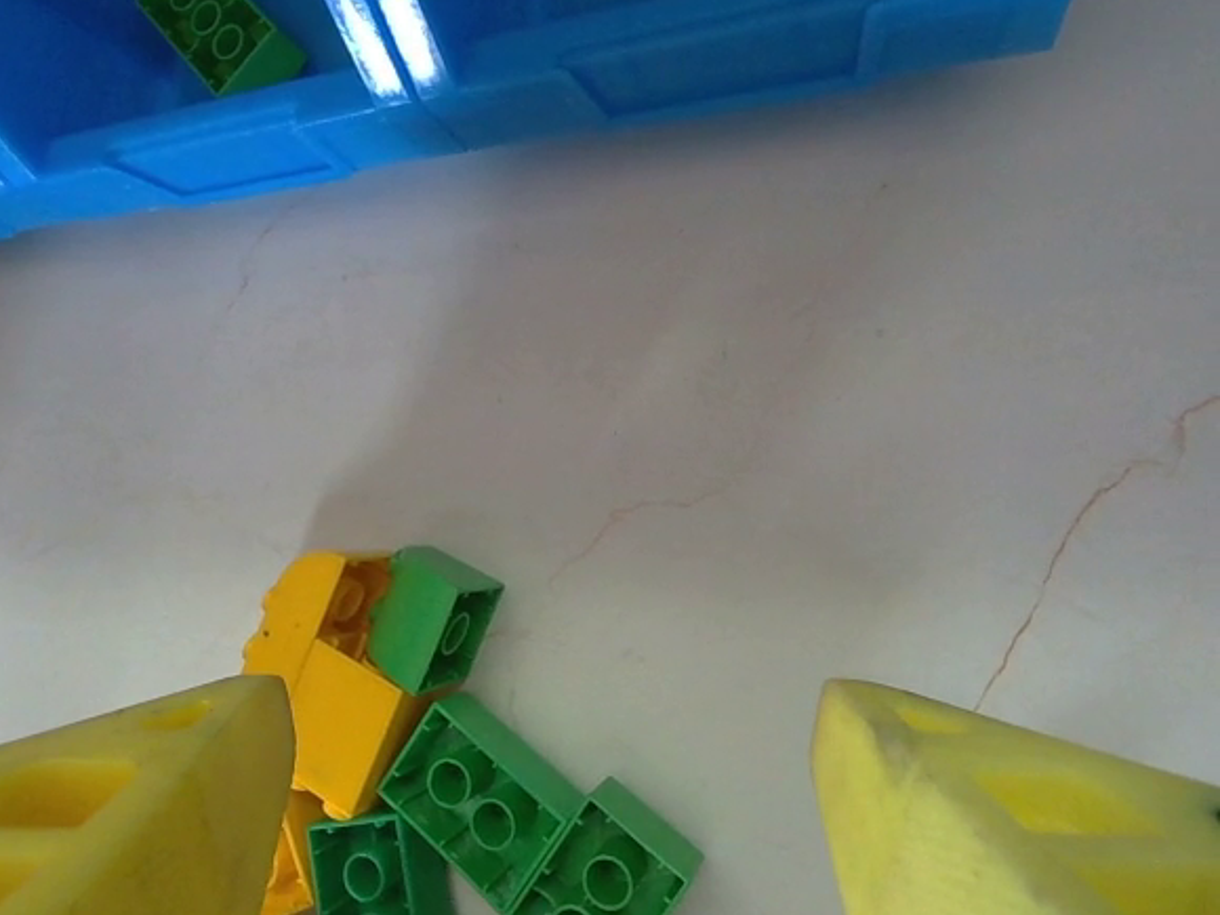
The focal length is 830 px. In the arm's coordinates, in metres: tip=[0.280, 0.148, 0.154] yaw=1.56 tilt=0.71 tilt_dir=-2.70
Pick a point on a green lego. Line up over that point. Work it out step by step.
Green lego: pixel (213, 24)
Going straight down, the gripper lands at: (732, 626)
Error right in the picture ≈ -0.174 m
Error up in the picture ≈ 0.206 m
Picture right, in the arm's axes = (cos(yaw), sin(yaw)) = (cos(1.56), sin(1.56)) = (0.011, 1.000)
Picture up, in the arm's axes = (-sin(yaw), cos(yaw)) = (-1.000, 0.011)
Move = error right × picture right + error up × picture up = -0.174 × (0.011, 1.000) + 0.206 × (-1.000, 0.011) = (-0.208, -0.172) m
Goal = tip + move = (0.280, 0.148) + (-0.208, -0.172) = (0.072, -0.024) m
Distance to move = √((-0.208)² + (-0.172)²) = 0.270 m
Already lined up (within 0.02 m)? 0.270 ≥ 0.02, so no
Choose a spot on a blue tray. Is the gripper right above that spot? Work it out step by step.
Blue tray: pixel (455, 34)
Going straight down, the gripper lands at: (732, 626)
Error right in the picture ≈ -0.057 m
Error up in the picture ≈ 0.150 m
Picture right, in the arm's axes = (cos(yaw), sin(yaw)) = (cos(1.56), sin(1.56)) = (0.011, 1.000)
Picture up, in the arm's axes = (-sin(yaw), cos(yaw)) = (-1.000, 0.011)
Move = error right × picture right + error up × picture up = -0.057 × (0.011, 1.000) + 0.150 × (-1.000, 0.011) = (-0.151, -0.055) m
Goal = tip + move = (0.280, 0.148) + (-0.151, -0.055) = (0.129, 0.093) m
Distance to move = √((-0.151)² + (-0.055)²) = 0.161 m
Lined up (within 0.02 m)? 0.161 ≥ 0.02, so no
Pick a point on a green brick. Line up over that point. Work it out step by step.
Green brick: pixel (432, 617)
Going straight down, the gripper lands at: (732, 626)
Error right in the picture ≈ -0.076 m
Error up in the picture ≈ 0.001 m
Picture right, in the arm's axes = (cos(yaw), sin(yaw)) = (cos(1.56), sin(1.56)) = (0.011, 1.000)
Picture up, in the arm's axes = (-sin(yaw), cos(yaw)) = (-1.000, 0.011)
Move = error right × picture right + error up × picture up = -0.076 × (0.011, 1.000) + 0.001 × (-1.000, 0.011) = (-0.002, -0.076) m
Goal = tip + move = (0.280, 0.148) + (-0.002, -0.076) = (0.278, 0.072) m
Distance to move = √((-0.002)² + (-0.076)²) = 0.076 m
Already lined up (within 0.02 m)? 0.076 ≥ 0.02, so no
